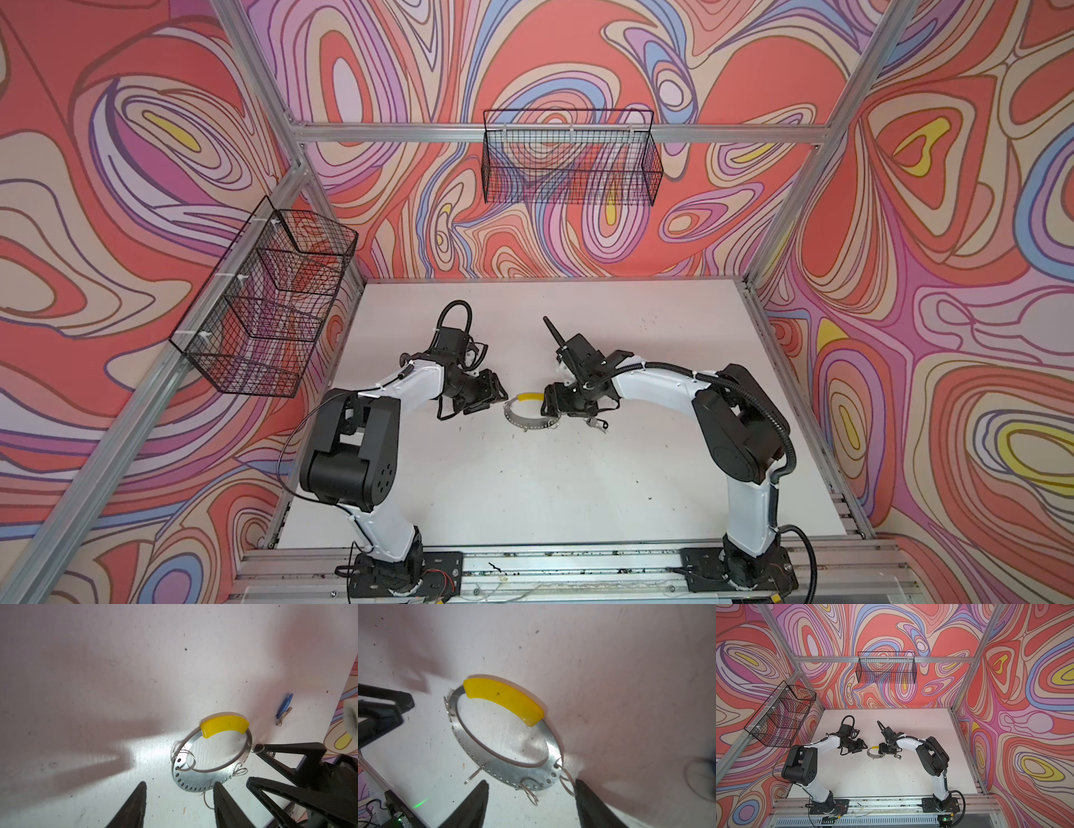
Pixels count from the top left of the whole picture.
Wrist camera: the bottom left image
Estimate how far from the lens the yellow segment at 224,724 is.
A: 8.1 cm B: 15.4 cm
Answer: B
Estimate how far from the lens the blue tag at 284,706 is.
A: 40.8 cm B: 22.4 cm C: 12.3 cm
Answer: B
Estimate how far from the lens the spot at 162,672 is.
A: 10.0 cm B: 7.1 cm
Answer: A
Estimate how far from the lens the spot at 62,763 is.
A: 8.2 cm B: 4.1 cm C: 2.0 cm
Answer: A
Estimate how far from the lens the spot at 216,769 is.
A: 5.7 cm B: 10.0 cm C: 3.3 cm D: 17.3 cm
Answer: D
